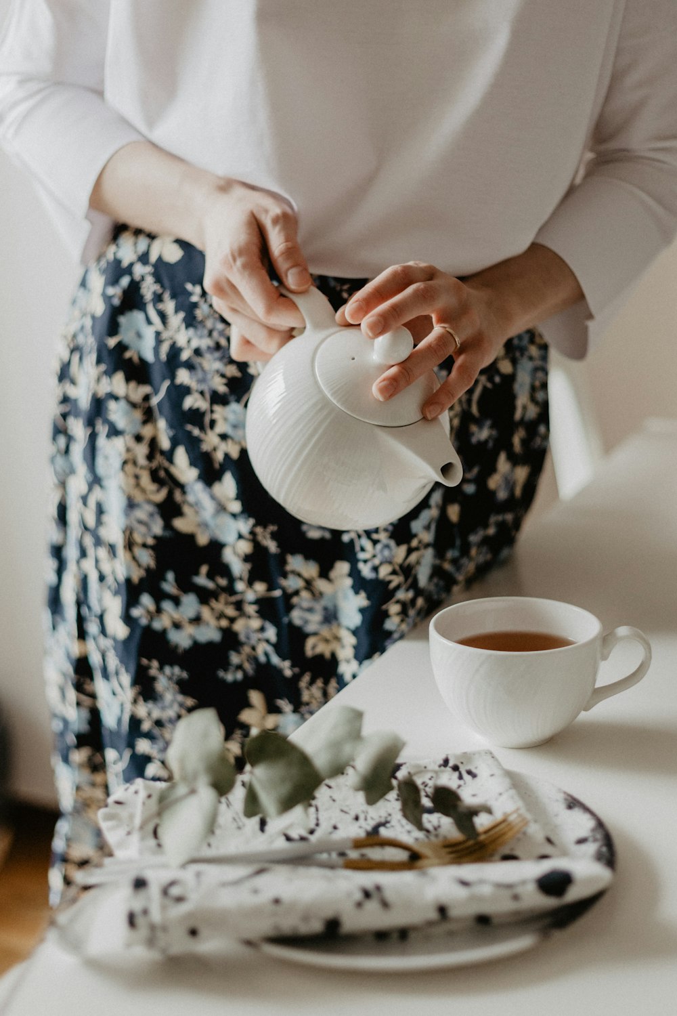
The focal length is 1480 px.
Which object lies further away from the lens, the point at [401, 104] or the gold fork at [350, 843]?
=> The point at [401, 104].
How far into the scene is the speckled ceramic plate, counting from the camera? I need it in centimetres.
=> 71.9 centimeters.
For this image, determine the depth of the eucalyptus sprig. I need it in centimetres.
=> 73.9 centimeters.
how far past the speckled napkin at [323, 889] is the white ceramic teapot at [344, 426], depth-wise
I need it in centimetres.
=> 18.5 centimeters.
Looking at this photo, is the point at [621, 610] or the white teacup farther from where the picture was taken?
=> The point at [621, 610].
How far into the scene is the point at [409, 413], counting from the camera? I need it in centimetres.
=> 90.7 centimeters.
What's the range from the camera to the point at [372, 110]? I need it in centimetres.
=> 113.9 centimeters.
